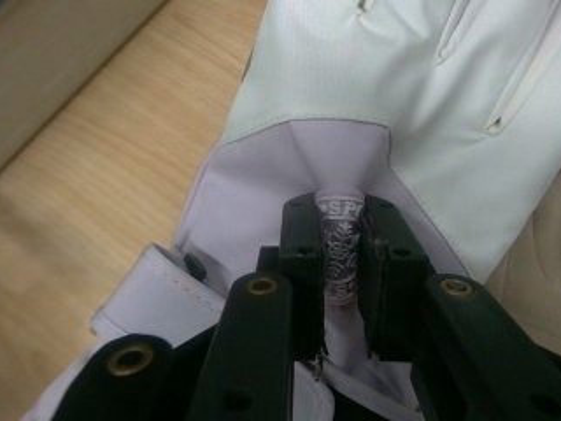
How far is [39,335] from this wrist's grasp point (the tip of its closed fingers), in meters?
0.190

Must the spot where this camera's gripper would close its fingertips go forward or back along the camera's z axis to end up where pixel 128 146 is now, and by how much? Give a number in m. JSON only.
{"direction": "forward", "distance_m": 0.140}

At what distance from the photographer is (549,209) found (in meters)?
0.184

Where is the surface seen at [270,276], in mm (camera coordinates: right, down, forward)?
(-2, 13, 74)

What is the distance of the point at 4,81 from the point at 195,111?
10.8cm

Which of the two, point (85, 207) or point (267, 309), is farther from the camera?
point (85, 207)

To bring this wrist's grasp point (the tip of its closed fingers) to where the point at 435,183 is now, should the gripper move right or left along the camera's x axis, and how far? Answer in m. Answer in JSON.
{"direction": "right", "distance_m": 0.031}

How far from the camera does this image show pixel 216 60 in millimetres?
267

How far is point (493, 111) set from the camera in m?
0.109

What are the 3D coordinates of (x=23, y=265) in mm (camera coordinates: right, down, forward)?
(-152, 33, 232)

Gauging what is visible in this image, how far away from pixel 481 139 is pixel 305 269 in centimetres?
7.1

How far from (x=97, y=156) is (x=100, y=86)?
57 mm

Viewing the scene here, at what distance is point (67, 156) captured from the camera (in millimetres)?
256

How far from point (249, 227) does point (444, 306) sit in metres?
0.065

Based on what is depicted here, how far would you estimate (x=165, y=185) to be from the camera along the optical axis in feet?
0.779

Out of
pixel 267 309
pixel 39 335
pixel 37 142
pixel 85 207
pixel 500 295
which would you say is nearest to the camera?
pixel 267 309

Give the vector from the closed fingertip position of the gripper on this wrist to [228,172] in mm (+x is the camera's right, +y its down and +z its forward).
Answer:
(-30, -18, 2)

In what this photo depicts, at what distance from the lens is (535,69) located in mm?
103

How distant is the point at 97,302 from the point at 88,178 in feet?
0.266

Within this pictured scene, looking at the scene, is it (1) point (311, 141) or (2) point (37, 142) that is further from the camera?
(2) point (37, 142)

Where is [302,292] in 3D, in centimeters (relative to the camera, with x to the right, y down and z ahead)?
(0.4, 1.6, 7.6)

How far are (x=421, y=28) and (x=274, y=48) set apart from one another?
39 millimetres

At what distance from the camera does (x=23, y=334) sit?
8.55 inches

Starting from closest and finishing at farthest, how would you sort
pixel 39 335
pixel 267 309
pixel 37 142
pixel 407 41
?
pixel 267 309
pixel 407 41
pixel 39 335
pixel 37 142

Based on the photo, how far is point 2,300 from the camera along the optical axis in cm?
22.6

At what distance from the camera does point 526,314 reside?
6.72 inches
